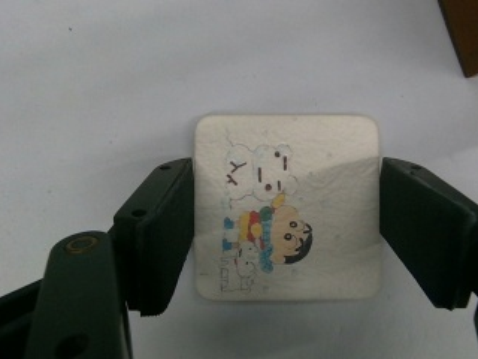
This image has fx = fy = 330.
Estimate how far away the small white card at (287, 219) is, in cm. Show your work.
Physical size ≈ 5.8 cm
Edge pixels: (287, 115), (287, 299)
Apparent size = 299 − 115 = 184 px
Depth = focal length × physical size ÷ apparent size = 330 × 5.8 ÷ 184 = 10.4 cm
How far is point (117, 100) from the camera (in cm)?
10.6
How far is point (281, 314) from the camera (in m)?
0.11
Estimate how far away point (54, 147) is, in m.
0.11
